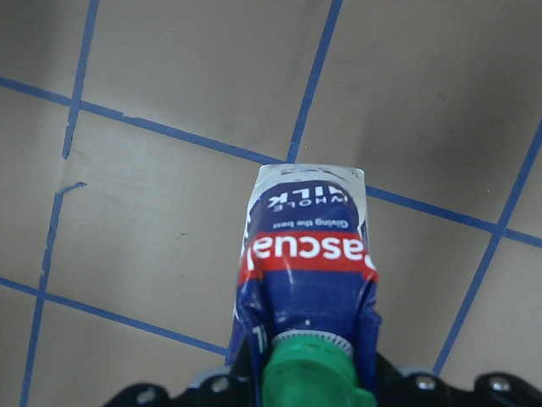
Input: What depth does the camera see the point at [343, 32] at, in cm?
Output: The depth is 40.1 cm.
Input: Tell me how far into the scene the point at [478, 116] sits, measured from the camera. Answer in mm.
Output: Its depth is about 407 mm.
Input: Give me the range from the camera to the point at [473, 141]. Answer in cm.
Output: 41.2 cm or so.
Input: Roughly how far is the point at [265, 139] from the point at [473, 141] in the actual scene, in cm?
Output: Close to 21.7 cm.
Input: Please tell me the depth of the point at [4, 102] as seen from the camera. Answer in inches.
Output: The point at [4, 102] sits about 17.5 in away.
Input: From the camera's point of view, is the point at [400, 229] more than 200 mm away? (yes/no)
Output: Yes
